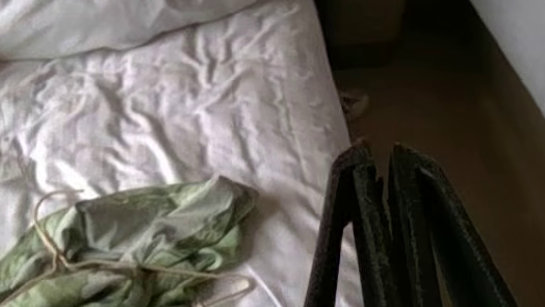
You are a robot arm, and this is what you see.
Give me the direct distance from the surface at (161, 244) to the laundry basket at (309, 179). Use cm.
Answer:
No laundry basket in view, so I can't say.
